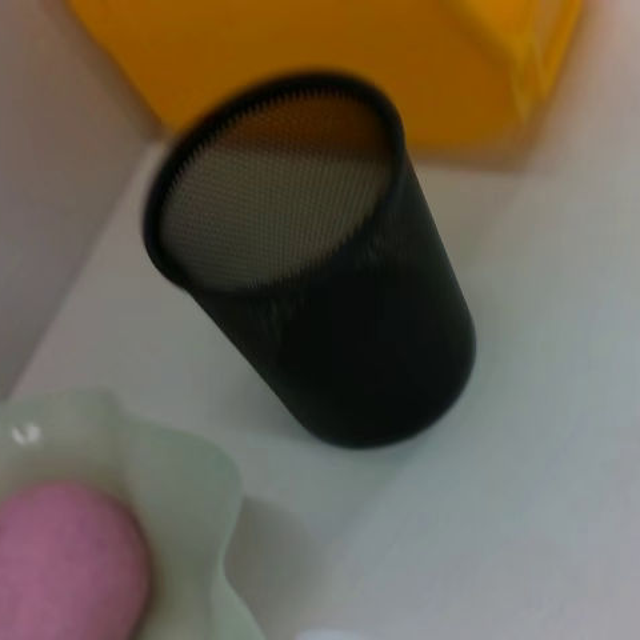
Q: Taking x to grow rightward, would the offset dx = x_centre - x_object for the plate at (172,468) be positive or negative?
A: negative
B: positive
A: B
Q: Pushing it toward the image centre, which direction does the plate at (172,468) go: left or right?
A: left
B: right
A: B
